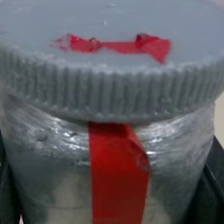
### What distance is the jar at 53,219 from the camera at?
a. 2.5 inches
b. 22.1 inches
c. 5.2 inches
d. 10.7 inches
a.

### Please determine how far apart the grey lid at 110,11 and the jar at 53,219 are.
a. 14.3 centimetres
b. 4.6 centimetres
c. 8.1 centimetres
b.

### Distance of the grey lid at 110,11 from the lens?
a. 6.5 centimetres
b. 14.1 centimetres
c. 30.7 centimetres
a.

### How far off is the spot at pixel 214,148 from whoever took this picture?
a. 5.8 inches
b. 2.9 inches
b.

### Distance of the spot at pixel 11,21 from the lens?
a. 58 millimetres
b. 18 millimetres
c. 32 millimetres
a.

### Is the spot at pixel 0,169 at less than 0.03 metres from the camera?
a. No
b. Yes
a.

